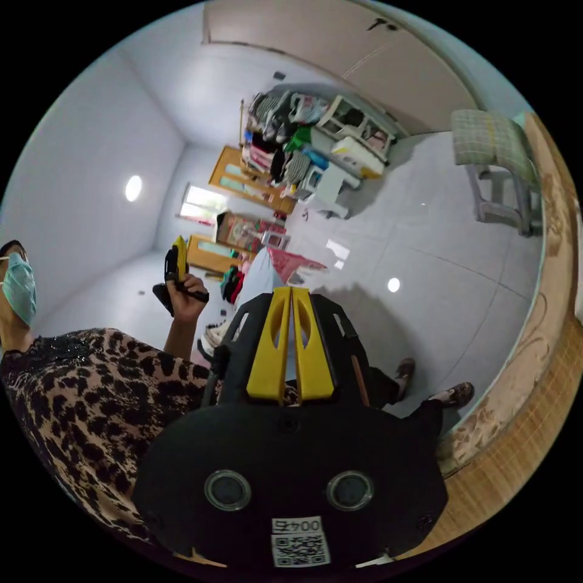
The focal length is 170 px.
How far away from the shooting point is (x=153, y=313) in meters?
2.33

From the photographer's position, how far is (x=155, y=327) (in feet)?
6.93
